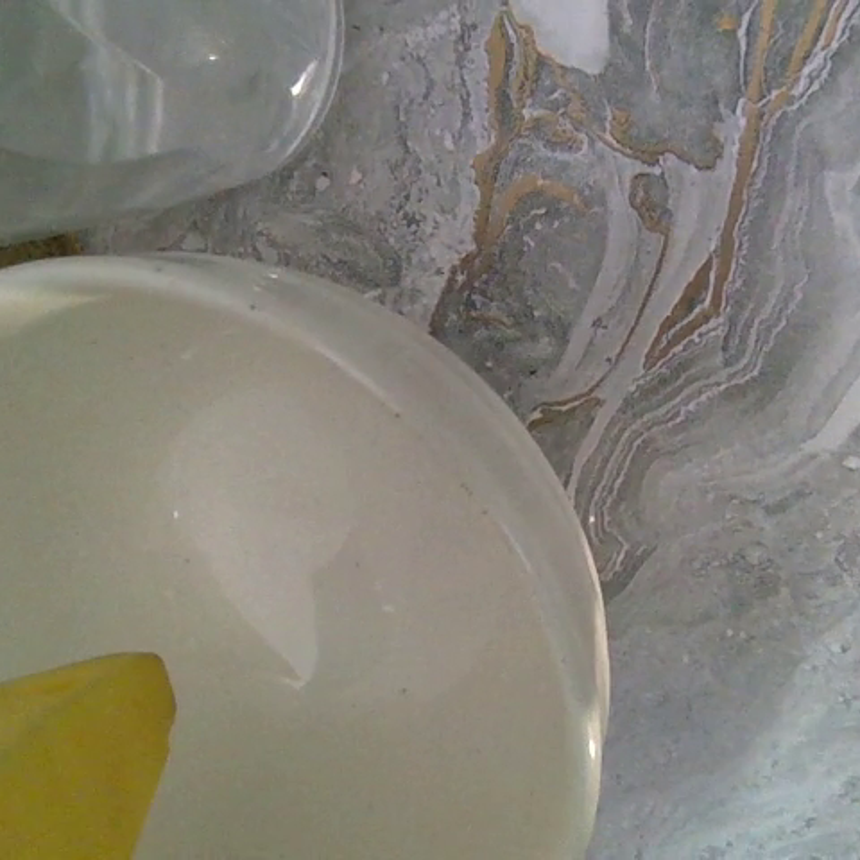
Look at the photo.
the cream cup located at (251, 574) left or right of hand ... Left.
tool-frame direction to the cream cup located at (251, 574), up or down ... Down.
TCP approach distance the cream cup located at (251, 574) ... 6.1 centimetres.
